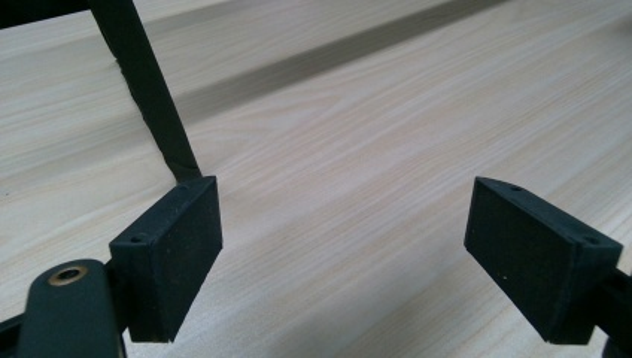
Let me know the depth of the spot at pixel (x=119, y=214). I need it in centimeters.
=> approx. 22.5 cm
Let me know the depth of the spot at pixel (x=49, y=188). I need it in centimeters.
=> approx. 24.5 cm
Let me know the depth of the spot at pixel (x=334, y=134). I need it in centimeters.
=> approx. 26.7 cm
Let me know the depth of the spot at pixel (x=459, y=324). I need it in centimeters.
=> approx. 16.7 cm
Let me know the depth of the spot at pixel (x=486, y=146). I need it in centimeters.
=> approx. 25.0 cm
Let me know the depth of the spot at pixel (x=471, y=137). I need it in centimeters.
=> approx. 25.8 cm
